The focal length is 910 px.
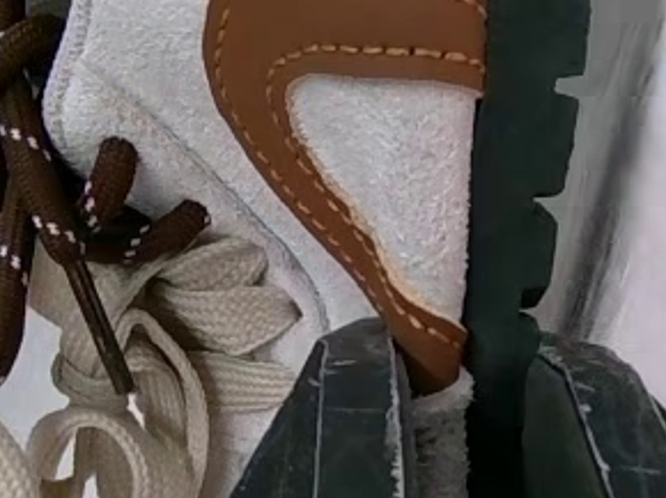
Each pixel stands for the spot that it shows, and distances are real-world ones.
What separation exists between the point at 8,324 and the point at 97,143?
0.080 ft

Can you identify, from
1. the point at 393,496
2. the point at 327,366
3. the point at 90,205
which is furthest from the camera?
the point at 90,205

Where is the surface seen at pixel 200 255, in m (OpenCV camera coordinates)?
(-0.016, 0.001, 0.117)

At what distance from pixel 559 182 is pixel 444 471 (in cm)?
3.4

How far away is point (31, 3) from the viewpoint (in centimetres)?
11.6

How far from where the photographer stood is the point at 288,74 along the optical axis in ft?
0.330

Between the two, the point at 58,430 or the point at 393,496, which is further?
the point at 58,430

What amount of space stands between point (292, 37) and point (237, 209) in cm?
2.3

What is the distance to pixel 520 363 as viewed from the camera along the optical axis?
0.098 meters

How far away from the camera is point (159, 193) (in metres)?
0.115

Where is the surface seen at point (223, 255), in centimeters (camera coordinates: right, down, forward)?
(-1.4, 0.1, 11.6)

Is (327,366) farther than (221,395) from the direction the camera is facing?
No

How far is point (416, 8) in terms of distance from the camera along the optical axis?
9.7 cm

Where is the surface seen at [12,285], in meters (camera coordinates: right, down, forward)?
(-0.038, 0.004, 0.111)

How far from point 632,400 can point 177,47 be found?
0.061m

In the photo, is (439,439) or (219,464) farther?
(219,464)

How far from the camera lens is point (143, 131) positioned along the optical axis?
0.109 m

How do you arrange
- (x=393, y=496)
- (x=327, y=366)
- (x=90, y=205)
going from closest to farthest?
(x=393, y=496)
(x=327, y=366)
(x=90, y=205)

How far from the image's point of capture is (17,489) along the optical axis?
0.107 m

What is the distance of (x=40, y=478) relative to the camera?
0.370 feet

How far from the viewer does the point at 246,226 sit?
0.114m

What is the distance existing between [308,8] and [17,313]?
0.050 meters

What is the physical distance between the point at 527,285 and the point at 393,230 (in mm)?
16
